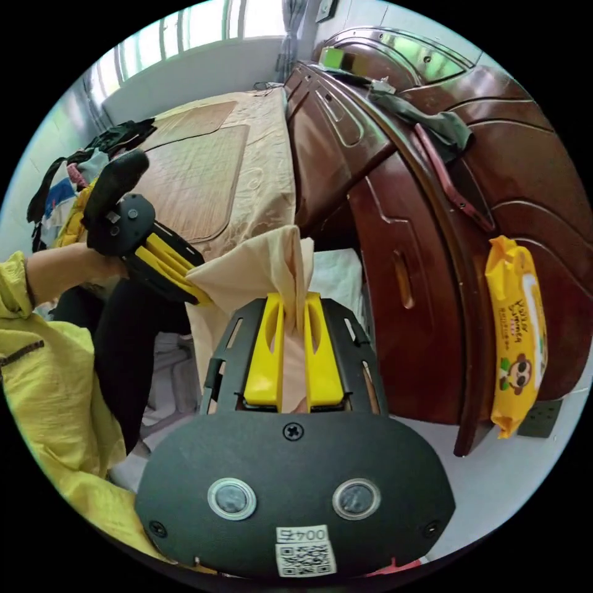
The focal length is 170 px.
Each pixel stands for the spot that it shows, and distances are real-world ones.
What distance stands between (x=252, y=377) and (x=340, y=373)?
0.038 metres

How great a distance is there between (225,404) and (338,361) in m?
0.052

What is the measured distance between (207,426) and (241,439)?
0.013 metres

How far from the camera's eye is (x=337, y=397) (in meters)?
0.061

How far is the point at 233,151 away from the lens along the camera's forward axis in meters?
0.452

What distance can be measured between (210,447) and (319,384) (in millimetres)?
47

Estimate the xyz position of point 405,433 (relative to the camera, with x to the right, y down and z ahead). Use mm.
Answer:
(38, 45, 41)

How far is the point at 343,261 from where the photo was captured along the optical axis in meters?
0.397

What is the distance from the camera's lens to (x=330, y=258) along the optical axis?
0.398 meters

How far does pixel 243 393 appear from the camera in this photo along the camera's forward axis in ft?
0.205

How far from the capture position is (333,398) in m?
0.061

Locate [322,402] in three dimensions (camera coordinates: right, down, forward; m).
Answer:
(0.011, 0.039, 0.061)

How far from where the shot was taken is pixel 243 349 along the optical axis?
7.8 centimetres

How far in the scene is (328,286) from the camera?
1.276 ft

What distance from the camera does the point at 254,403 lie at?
0.198 feet

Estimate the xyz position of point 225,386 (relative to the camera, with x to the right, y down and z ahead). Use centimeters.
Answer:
(-2.9, 3.5, 6.3)

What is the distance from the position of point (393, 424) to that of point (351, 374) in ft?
0.092
